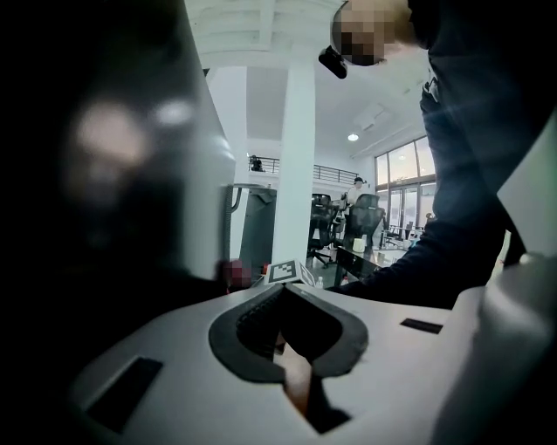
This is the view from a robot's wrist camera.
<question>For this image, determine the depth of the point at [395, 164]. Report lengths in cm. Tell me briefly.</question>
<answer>The point at [395, 164] has a depth from the camera of 473.0cm.</answer>
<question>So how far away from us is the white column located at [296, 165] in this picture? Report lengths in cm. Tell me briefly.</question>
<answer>The white column located at [296, 165] is at a depth of 80.7cm.</answer>
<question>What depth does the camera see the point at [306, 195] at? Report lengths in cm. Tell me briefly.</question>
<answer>From where the picture was taken, the point at [306, 195] is about 83.2cm away.</answer>
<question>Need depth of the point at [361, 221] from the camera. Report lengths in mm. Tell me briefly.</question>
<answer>From the lens, the point at [361, 221] is about 1531mm away.</answer>
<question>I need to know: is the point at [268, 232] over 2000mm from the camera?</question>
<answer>no</answer>
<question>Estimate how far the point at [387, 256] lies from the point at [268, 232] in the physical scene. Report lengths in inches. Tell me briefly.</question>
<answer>The point at [268, 232] and the point at [387, 256] are 42.1in apart.</answer>
